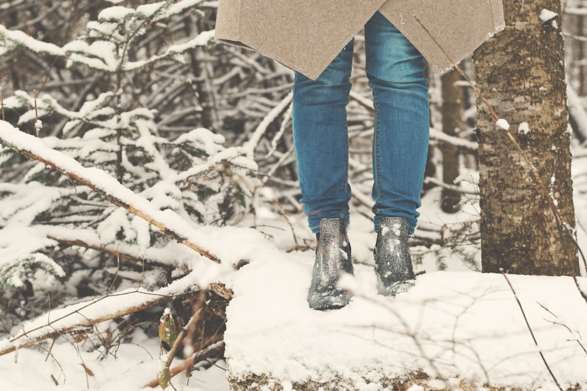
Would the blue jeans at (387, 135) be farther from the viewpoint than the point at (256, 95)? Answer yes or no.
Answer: no
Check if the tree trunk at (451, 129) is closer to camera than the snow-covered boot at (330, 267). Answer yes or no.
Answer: no
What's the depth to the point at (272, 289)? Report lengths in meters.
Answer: about 1.444 m
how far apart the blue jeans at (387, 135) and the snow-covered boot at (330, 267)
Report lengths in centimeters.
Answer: about 30.0 cm
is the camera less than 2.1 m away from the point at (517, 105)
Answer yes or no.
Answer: yes
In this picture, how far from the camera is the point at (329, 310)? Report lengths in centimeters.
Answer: about 135.1 cm
